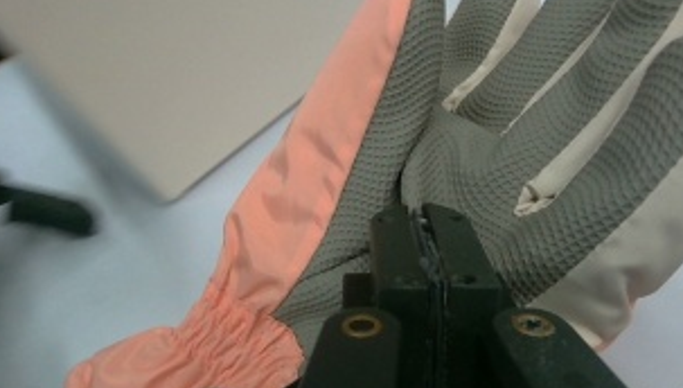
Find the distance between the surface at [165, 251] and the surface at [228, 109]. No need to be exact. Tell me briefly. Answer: Around 0.08 m.
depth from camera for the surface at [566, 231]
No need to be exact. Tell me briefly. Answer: Close to 0.09 m.
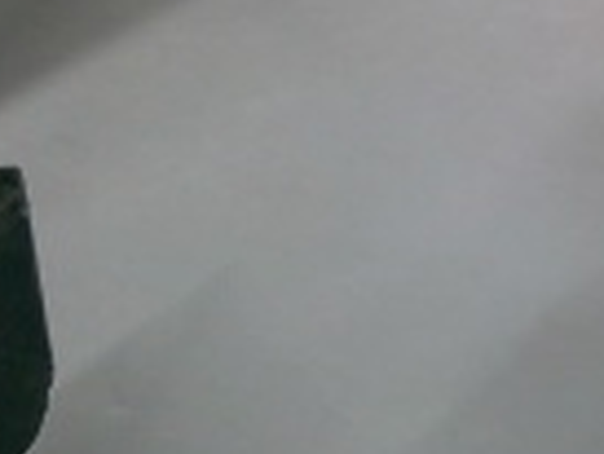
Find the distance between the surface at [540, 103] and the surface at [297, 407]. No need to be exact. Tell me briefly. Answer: Around 0.05 m.
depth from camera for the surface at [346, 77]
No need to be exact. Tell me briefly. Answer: Close to 0.13 m.
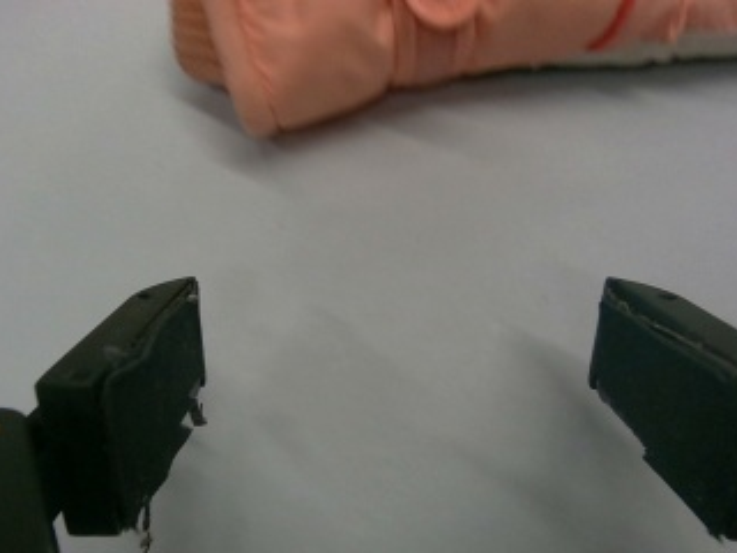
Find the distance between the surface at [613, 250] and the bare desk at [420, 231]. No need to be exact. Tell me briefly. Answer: Around 0.05 m.
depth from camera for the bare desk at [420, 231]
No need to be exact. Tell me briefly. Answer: Close to 0.14 m.
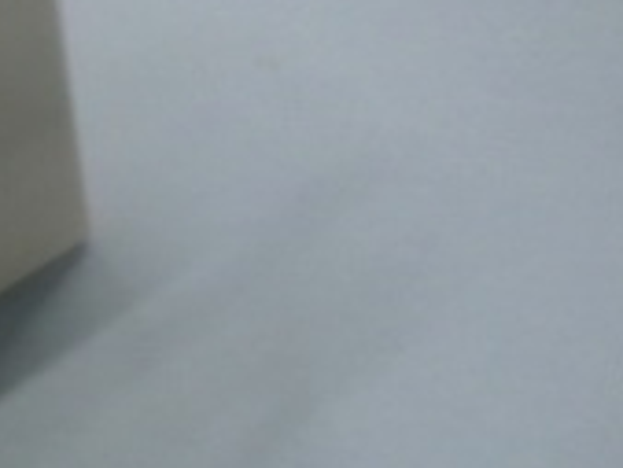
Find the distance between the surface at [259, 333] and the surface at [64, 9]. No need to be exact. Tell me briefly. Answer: Around 0.13 m.
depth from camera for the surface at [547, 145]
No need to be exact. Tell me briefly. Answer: Close to 0.25 m.
